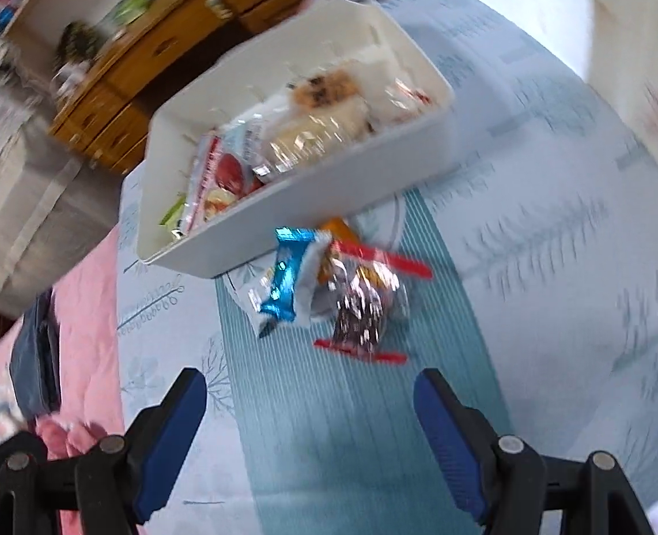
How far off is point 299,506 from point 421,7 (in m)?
0.61

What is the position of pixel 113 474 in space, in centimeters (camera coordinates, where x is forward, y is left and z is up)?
(6.0, 4.9, -4.8)

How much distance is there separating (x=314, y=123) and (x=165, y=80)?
141.5 cm

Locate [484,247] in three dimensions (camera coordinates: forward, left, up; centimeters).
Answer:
(26.2, -12.4, 1.6)

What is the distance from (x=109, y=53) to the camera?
93.6 centimetres

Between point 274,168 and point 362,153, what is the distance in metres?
0.07

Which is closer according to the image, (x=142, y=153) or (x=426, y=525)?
(x=426, y=525)

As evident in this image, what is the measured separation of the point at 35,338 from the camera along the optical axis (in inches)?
29.35

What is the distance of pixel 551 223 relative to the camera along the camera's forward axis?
242 millimetres

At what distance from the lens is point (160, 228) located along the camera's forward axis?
1.153 ft

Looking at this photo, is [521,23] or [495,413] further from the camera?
[521,23]

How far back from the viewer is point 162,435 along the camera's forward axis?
78 mm

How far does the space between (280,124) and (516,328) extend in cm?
32.0

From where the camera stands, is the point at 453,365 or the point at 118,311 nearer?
the point at 453,365

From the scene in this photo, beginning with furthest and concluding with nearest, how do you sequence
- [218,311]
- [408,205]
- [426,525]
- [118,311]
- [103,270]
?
[103,270]
[118,311]
[218,311]
[408,205]
[426,525]

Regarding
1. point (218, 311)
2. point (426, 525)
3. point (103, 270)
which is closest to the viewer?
point (426, 525)

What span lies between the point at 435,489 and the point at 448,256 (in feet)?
0.60

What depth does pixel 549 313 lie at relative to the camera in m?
0.22

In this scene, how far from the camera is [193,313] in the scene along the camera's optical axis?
0.37 metres

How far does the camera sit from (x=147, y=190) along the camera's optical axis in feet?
1.16

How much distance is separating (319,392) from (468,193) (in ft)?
0.69

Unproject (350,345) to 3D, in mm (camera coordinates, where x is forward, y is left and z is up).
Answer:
(262, -16, -59)

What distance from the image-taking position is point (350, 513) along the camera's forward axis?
0.765 feet
